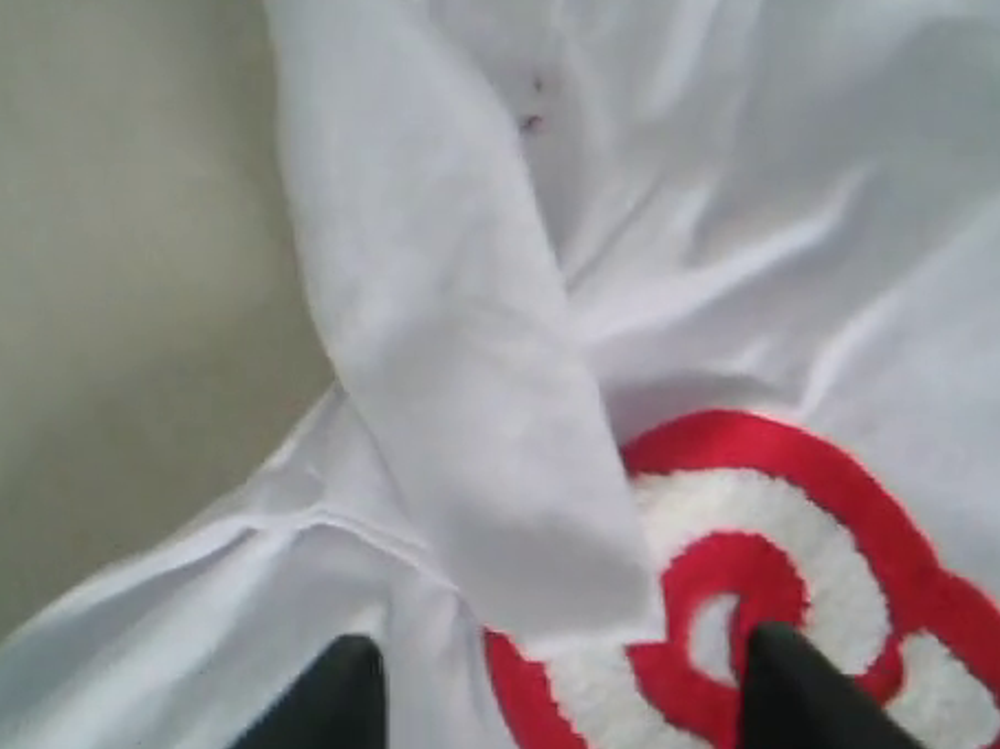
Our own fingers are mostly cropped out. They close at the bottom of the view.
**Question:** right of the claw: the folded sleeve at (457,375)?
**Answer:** No.

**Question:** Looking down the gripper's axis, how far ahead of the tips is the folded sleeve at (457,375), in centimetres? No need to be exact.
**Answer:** 12

